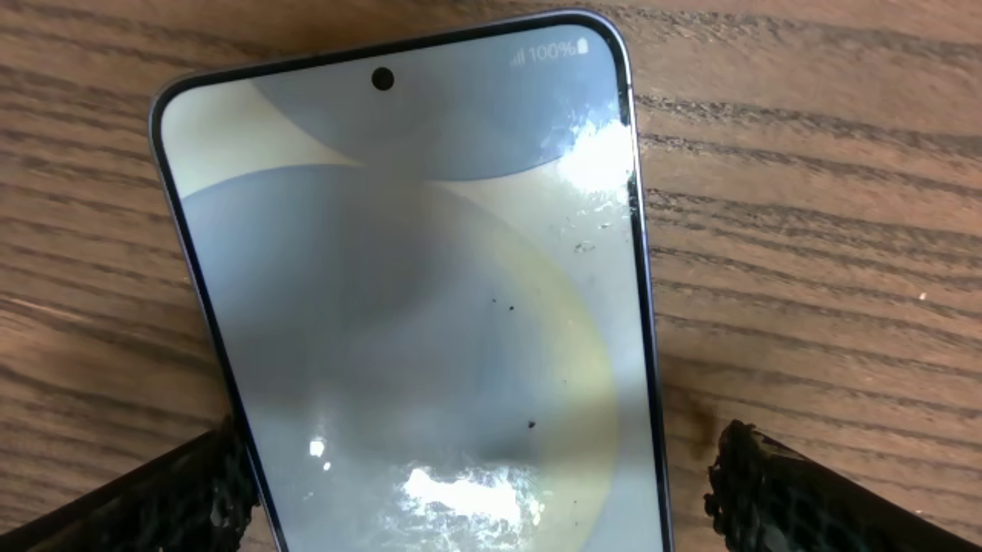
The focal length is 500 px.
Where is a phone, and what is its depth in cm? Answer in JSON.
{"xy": [401, 177], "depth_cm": 8.5}
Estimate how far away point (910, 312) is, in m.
0.101
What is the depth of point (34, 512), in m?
0.099
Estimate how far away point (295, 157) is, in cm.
8.3
